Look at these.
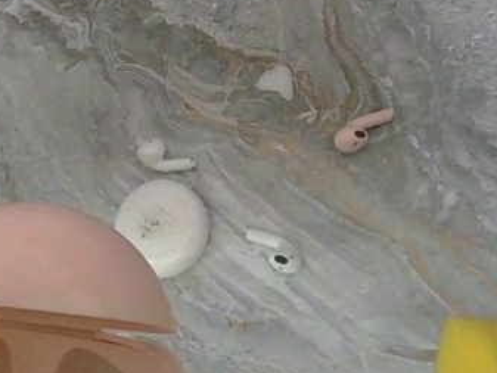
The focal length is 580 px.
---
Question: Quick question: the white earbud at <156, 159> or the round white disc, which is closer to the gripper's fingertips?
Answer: round white disc

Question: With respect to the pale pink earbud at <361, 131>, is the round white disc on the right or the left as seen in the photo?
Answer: left

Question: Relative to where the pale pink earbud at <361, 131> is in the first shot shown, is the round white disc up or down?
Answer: down

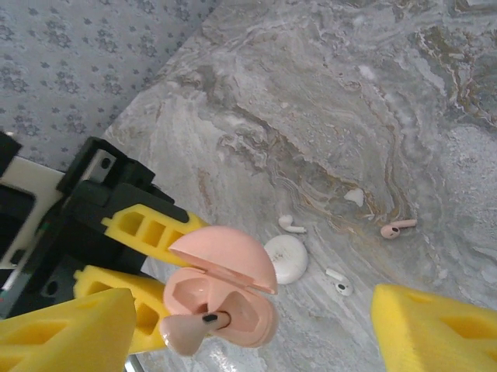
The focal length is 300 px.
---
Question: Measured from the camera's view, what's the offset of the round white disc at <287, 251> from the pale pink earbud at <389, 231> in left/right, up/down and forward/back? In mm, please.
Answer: left by 89, down by 24, forward by 28

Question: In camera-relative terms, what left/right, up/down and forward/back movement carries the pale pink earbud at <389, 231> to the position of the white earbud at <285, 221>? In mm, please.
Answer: left by 88, up by 3, forward by 60

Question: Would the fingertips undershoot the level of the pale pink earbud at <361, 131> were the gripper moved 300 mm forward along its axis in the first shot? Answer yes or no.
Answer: no

